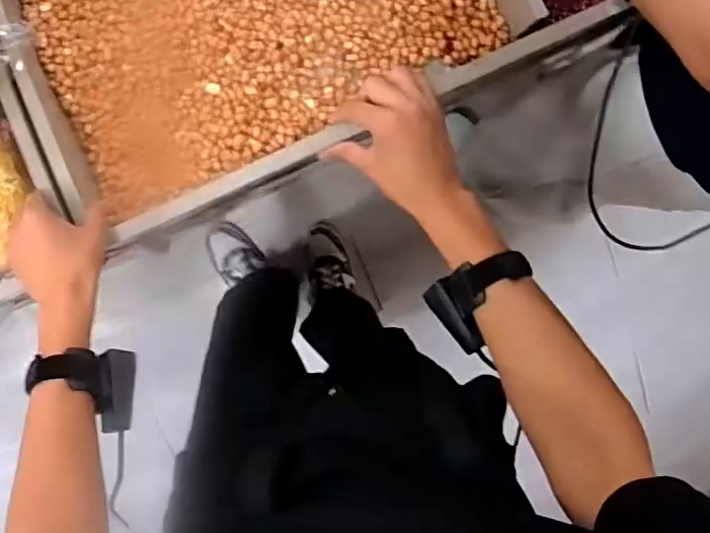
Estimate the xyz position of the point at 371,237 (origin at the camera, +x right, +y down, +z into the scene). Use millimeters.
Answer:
(42, -71, 1594)

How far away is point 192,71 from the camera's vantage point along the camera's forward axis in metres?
0.616

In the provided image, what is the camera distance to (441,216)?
0.512 meters

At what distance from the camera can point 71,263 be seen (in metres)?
0.483

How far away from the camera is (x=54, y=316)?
0.466m

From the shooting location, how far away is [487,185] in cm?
146.7

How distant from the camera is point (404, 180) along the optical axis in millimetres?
512

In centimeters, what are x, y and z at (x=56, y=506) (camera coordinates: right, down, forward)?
(-18.3, 16.3, 35.3)

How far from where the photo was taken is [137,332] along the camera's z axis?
4.702ft

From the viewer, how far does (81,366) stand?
1.436 ft

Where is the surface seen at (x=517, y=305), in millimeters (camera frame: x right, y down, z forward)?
(125, 30, 463)

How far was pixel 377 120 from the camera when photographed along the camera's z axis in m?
0.519
